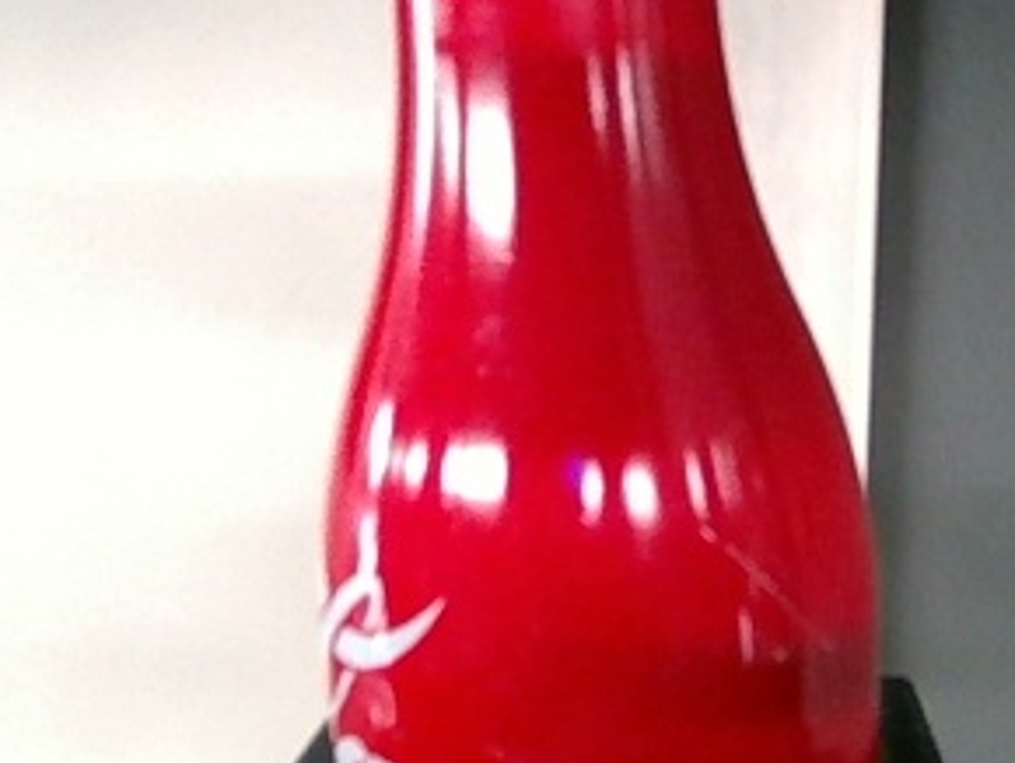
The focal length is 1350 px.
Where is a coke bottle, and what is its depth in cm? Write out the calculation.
Location: (603, 617)
Edge pixels: (358, 378), (824, 378)
Span in the image = 824 - 358 = 466 px
Physical span ≈ 4.1 cm
Distance from the camera = focal length · physical span / span in the image = 1350 · 4.1 / 466 = 11.9 cm
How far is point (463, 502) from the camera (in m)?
0.11
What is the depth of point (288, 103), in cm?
29.5
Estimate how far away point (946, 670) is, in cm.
28.6
